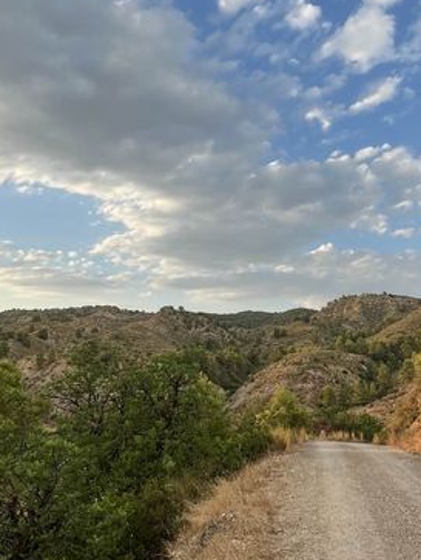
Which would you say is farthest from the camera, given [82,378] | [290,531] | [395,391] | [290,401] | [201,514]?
[395,391]

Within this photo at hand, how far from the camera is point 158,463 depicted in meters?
14.3

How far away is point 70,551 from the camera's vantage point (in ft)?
34.3

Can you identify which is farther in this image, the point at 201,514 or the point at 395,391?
the point at 395,391

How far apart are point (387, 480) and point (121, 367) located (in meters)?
8.24

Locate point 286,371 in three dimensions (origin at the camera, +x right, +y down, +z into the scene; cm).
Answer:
(1040, 1228, 7132)

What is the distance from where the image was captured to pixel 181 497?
46.3ft

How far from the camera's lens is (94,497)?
1255cm

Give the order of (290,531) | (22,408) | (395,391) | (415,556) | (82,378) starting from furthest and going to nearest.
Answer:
(395,391) → (22,408) → (82,378) → (290,531) → (415,556)

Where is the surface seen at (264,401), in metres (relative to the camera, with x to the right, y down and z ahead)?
(5.62, 12.11, 53.09)

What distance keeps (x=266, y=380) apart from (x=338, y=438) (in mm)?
30295

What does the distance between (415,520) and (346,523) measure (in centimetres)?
134

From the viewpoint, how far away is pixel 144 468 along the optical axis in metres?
14.4

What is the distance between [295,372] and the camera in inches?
2760

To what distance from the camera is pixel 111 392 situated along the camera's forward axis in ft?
51.2

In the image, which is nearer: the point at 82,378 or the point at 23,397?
the point at 82,378

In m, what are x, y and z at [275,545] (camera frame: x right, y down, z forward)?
(1.12, 4.41, 8.89)

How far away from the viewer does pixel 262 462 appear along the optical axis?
20798 millimetres

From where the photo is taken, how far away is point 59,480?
11.3m

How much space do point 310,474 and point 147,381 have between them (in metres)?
5.84

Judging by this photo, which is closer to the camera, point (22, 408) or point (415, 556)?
point (415, 556)

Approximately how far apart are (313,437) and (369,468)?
899 inches

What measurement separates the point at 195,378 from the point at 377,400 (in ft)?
146
